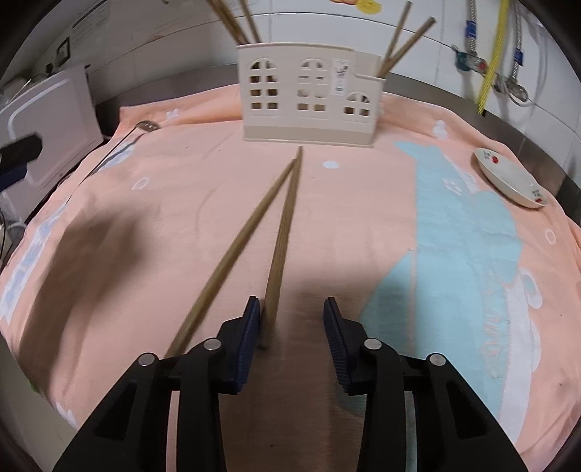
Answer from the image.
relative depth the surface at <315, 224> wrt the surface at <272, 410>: 3 inches.
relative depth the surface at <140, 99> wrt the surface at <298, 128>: 3 inches.
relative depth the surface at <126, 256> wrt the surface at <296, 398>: 2 inches.
